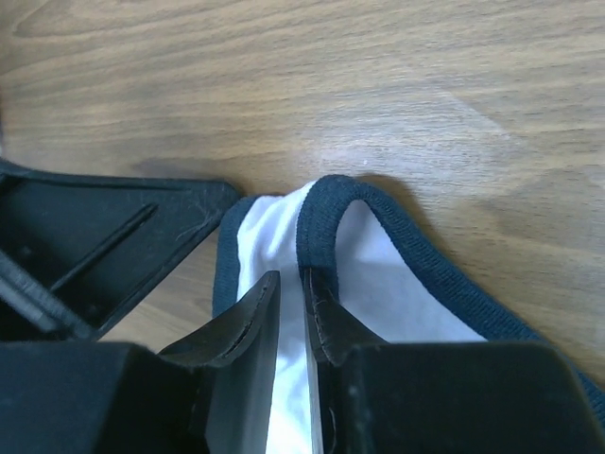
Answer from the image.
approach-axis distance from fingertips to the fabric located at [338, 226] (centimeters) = 1
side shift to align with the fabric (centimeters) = right by 2
